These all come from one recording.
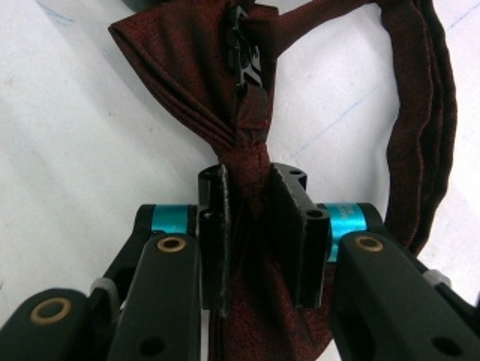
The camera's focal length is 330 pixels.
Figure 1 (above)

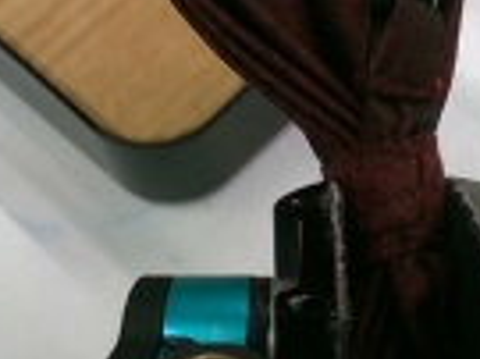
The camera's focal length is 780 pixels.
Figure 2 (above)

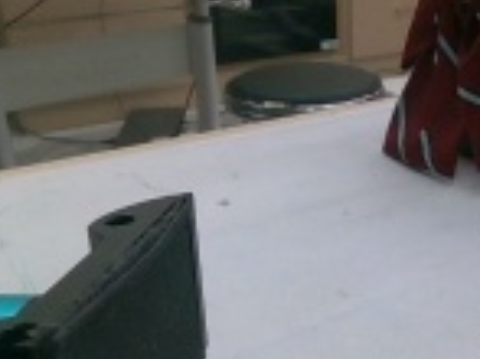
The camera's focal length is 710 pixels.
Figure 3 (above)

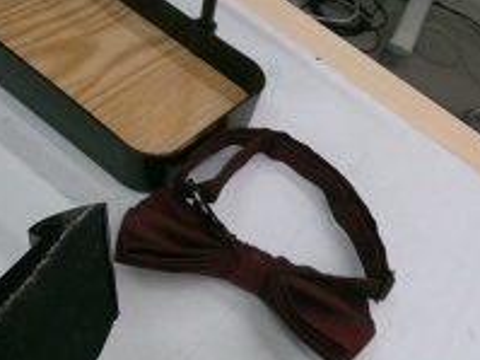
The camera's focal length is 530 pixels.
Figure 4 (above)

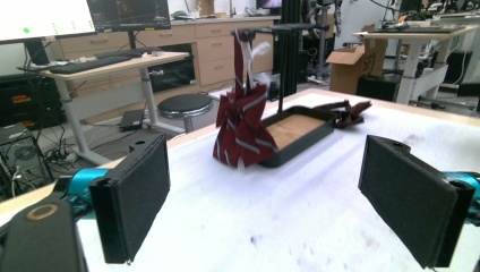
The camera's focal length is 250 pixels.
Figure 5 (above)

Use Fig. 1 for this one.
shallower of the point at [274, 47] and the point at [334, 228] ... point at [334, 228]
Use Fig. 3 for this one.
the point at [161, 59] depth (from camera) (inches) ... 80.2
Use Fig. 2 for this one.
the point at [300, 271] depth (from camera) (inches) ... 3.3
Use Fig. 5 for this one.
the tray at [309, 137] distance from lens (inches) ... 16.1
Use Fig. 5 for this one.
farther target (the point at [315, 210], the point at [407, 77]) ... point at [407, 77]
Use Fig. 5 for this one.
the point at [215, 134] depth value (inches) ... 19.0
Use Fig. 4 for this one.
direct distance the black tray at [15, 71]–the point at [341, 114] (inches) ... 7.4
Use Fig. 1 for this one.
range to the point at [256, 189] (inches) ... 3.7
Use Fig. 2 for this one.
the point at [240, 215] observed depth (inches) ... 7.6
